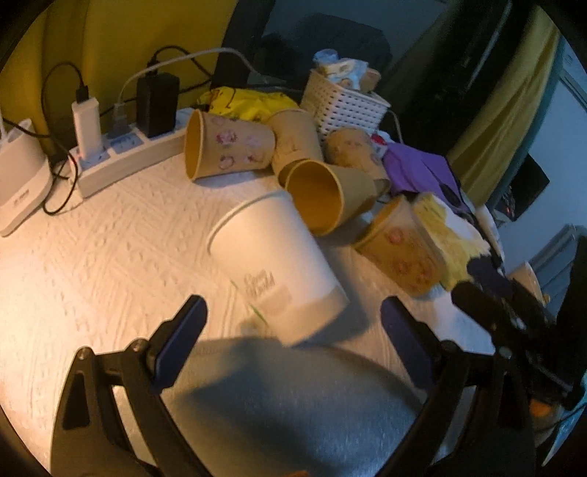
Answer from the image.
Question: what depth is the embossed white cloth located at (110, 264) at
Answer: The embossed white cloth located at (110, 264) sits about 0.132 metres away.

Question: How far away from the viewer does the white cup located at (275, 257) sit?
Answer: 0.122 metres, roughly.

Question: Where along the depth axis is the spot at pixel (192, 63), counting from the camera?
Answer: Roughly 0.188 metres from the viewpoint.

